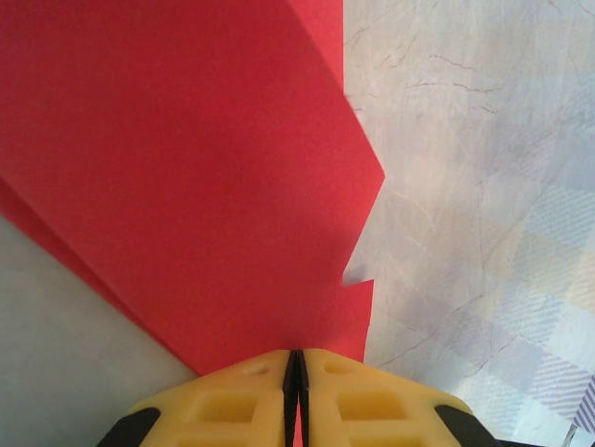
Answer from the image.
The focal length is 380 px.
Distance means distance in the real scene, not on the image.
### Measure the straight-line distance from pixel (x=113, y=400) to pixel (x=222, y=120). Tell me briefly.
Around 5.3 centimeters.

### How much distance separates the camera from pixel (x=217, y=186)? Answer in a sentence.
It's about 6.4 centimeters away.

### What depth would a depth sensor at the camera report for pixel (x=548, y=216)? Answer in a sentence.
I'd estimate 19.0 centimeters.

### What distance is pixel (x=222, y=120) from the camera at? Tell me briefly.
Roughly 6.1 centimeters.

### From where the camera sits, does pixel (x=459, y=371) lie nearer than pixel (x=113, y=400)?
No

